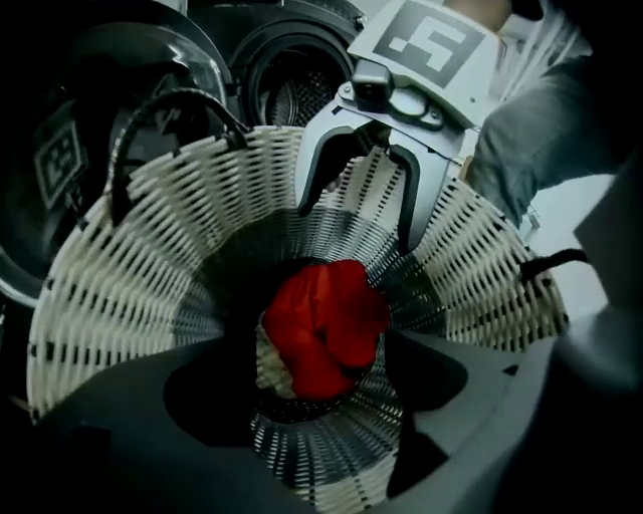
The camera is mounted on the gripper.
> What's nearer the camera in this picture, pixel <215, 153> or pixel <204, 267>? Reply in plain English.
Pixel <215, 153> is nearer the lens.
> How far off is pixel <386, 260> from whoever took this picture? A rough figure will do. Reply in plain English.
Approximately 29 cm.
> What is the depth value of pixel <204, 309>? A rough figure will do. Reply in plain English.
Maybe 18 cm.
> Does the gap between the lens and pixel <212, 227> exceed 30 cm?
No.
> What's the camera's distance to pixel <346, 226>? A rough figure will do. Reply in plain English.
Approximately 31 cm.
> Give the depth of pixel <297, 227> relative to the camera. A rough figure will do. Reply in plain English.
30 cm, roughly.
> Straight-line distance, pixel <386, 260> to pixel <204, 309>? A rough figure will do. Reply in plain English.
Roughly 33 cm.
